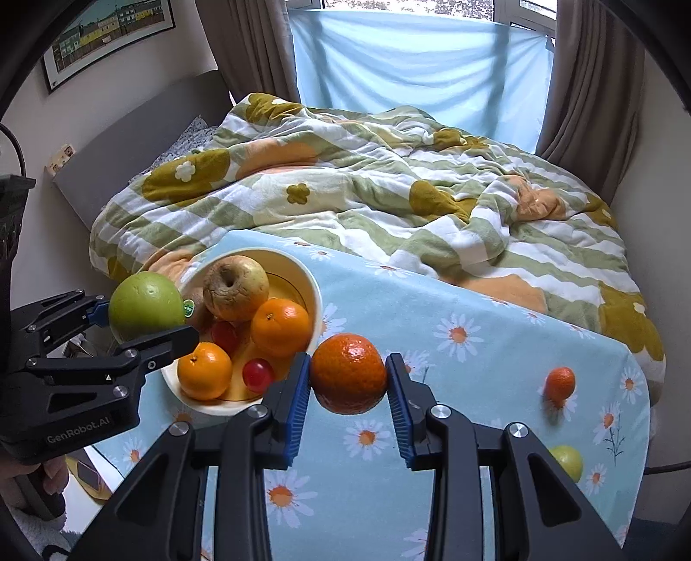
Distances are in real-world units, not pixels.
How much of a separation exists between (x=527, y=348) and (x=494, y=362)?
0.160ft

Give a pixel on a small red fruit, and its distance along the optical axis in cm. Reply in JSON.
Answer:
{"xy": [258, 374], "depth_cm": 22.7}

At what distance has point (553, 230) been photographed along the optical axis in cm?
57.8

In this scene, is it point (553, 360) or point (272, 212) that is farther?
point (272, 212)

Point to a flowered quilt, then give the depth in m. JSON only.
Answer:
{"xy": [367, 186], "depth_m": 0.655}

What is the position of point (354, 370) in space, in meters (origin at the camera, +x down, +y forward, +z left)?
(0.031, 0.106, -0.003)

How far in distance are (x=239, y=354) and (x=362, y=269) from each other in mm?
174

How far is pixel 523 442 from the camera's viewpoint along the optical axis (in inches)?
2.23

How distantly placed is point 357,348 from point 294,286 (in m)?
0.204

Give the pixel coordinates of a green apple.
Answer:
[568, 462]

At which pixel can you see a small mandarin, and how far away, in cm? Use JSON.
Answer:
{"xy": [559, 382], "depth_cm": 19.1}

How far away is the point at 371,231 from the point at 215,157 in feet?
1.894

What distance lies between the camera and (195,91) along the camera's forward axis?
92.0cm

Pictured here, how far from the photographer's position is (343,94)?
3.780ft

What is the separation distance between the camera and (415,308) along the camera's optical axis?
286mm

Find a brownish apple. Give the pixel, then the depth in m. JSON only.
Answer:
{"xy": [236, 287], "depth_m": 0.244}

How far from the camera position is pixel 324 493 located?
18.9 centimetres

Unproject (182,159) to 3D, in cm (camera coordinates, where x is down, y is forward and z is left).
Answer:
(-46.5, 69.4, 56.3)

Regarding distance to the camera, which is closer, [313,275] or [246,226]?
[313,275]

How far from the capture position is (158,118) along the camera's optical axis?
810 mm

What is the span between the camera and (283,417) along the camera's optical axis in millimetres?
76

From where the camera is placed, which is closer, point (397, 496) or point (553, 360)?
point (397, 496)

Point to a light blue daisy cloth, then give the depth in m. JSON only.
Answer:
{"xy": [475, 345], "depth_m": 0.254}
